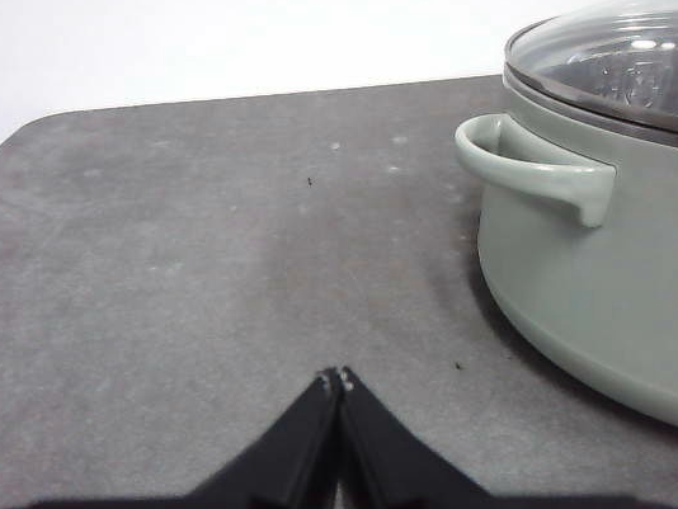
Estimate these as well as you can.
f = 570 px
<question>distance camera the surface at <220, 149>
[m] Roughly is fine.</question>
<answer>0.59</answer>
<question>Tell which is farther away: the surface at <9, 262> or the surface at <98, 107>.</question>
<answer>surface at <98, 107></answer>
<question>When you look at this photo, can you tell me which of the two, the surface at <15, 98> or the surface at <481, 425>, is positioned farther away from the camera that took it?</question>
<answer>surface at <15, 98></answer>
